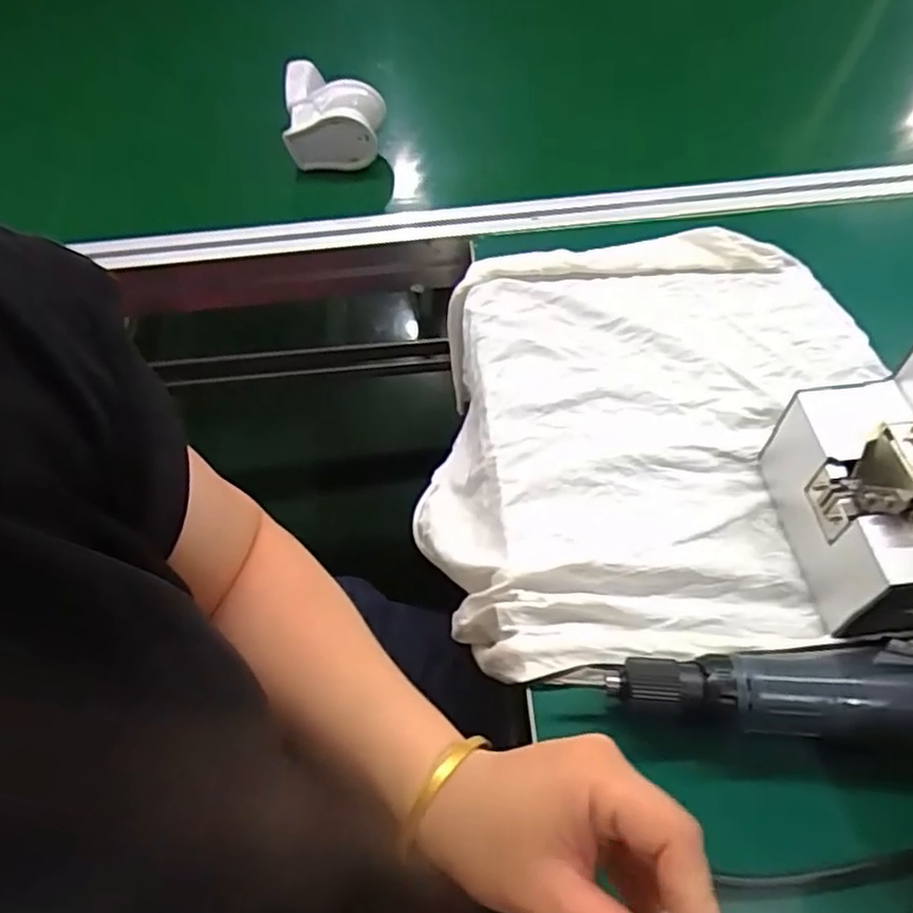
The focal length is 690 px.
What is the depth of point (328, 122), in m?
0.654
